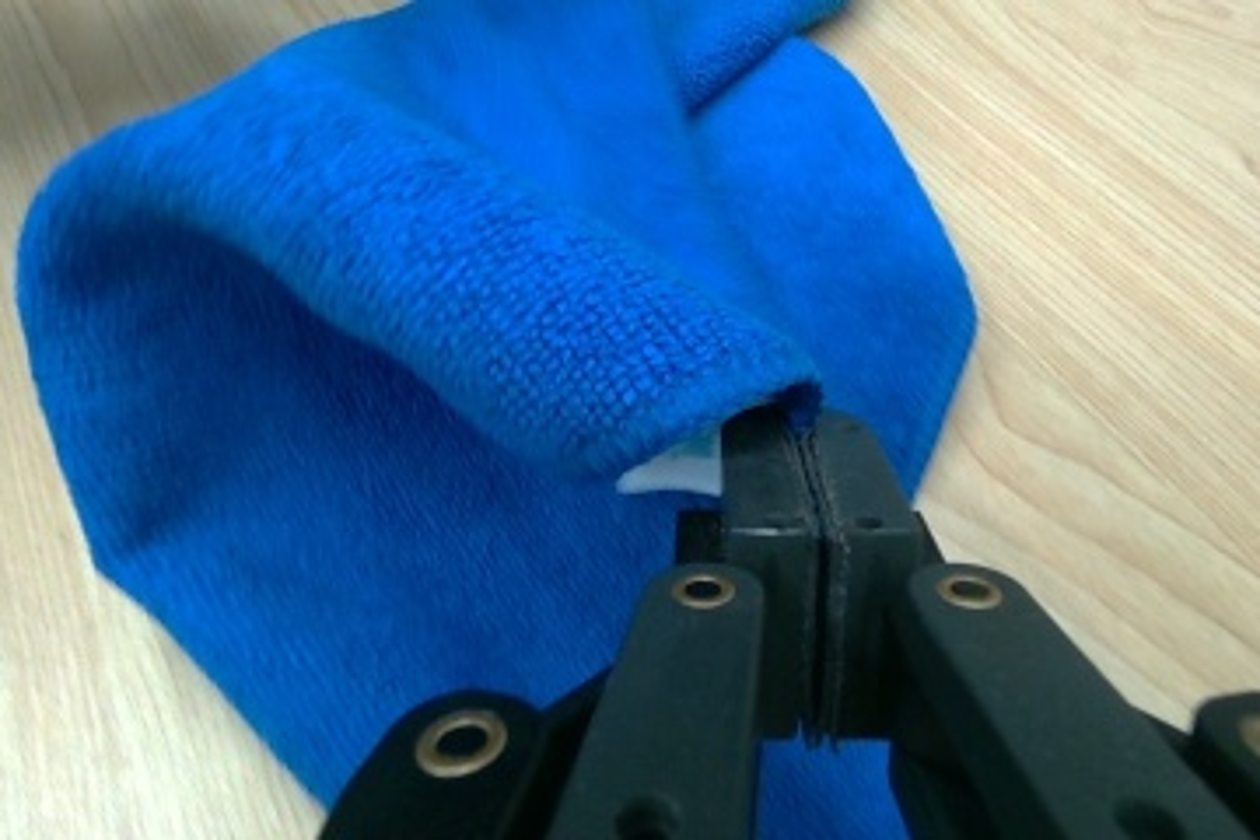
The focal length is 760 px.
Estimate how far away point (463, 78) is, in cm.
18.4
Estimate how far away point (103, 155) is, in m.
0.09
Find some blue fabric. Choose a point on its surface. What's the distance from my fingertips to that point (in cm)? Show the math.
Where the fingertips would meet: pixel (783, 463), depth ~ 11.2 cm
Blue fabric: pixel (530, 229), depth ~ 9.0 cm
Ahead = object depth - fingertip depth = 9.0 - 11.2 = -2.2 cm
Right of the fingertips ~ -3.2 cm
Down from the fingertips ~ -2.9 cm
Straight-line distance = sqrt(ahead**2 + right**2 + down**2) = sqrt((-2.2)**2 + (-3.2)**2 + (-2.9)**2) = 4.8 cm
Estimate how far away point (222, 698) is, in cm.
12.2
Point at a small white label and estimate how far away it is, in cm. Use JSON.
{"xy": [684, 470], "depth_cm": 11.4}
